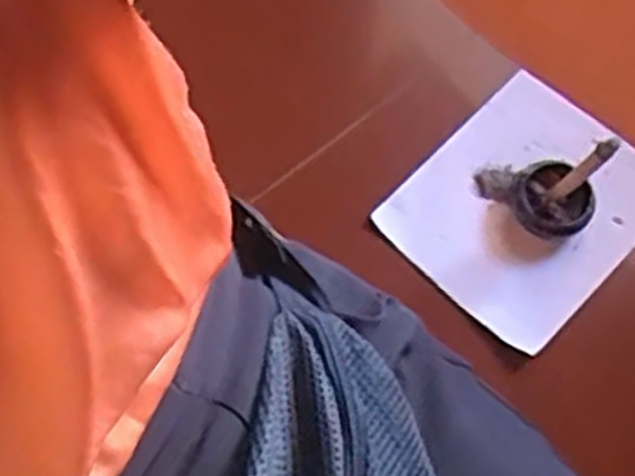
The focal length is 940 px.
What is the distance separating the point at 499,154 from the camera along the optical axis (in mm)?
1133

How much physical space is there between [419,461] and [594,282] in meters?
0.732

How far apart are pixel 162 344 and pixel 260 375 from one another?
0.100m

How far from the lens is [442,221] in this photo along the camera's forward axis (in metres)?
1.096

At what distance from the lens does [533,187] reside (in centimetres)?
109.1

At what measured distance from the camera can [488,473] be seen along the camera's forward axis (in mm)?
506

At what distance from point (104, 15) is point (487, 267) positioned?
0.924 m

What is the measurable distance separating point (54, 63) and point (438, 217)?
3.021 ft

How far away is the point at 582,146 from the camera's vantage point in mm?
1130

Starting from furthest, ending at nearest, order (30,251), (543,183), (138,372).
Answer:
(543,183) → (138,372) → (30,251)

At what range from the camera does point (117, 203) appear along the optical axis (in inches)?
10.23

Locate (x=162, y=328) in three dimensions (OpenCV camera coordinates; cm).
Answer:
(-5.2, 3.0, 31.3)

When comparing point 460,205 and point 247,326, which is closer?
point 247,326

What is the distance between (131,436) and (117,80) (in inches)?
6.51

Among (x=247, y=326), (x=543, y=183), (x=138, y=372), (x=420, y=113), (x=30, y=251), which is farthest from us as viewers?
(x=420, y=113)

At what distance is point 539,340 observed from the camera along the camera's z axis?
3.614ft

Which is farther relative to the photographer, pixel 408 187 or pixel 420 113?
pixel 420 113

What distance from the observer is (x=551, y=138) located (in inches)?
44.99

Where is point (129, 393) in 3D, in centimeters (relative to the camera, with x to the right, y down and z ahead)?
(-6.3, 5.2, 31.3)

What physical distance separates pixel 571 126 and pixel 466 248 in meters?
0.201

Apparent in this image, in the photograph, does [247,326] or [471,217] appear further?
[471,217]

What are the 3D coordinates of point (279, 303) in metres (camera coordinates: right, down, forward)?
(-0.018, 0.031, 0.441)

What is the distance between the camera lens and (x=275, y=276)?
449 mm
